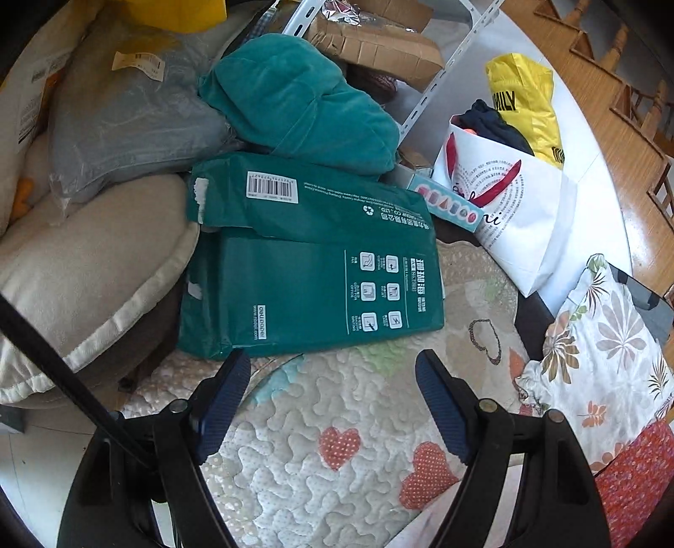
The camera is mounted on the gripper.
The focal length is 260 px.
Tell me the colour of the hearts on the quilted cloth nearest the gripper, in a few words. Red with pale dots
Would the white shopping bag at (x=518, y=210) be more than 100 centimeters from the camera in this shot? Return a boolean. False
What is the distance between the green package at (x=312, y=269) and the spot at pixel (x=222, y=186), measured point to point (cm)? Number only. 12.1
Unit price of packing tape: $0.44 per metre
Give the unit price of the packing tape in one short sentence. The packing tape costs $0.44 per metre.
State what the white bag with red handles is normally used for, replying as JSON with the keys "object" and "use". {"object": "white bag with red handles", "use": "carrying shopping or other belongings"}
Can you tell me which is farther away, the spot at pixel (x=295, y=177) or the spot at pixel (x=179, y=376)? spot at pixel (x=295, y=177)
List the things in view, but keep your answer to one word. Clutter
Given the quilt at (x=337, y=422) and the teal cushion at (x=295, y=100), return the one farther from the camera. teal cushion
